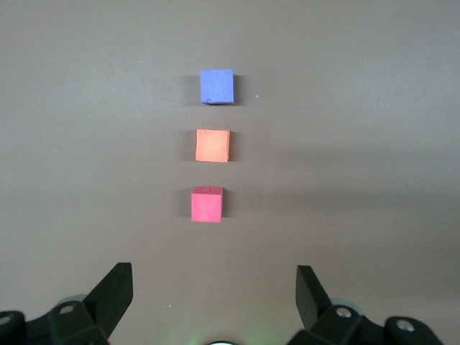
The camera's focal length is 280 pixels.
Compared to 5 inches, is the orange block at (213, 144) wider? no
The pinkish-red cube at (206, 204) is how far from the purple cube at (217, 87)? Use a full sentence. The actual distance between the purple cube at (217, 87) and the pinkish-red cube at (206, 204) is close to 9 inches.
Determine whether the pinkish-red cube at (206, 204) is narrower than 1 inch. no
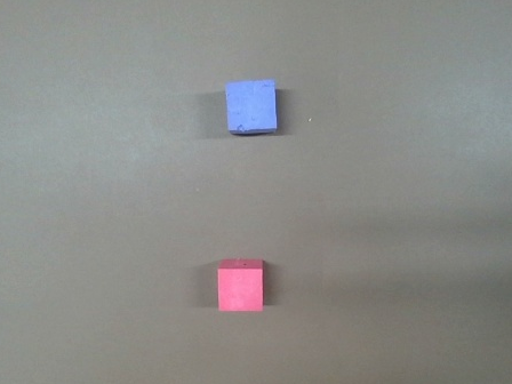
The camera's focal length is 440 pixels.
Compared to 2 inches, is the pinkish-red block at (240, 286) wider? yes
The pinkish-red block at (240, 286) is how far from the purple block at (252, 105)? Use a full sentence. The actual distance between the purple block at (252, 105) and the pinkish-red block at (240, 286) is close to 9 inches.
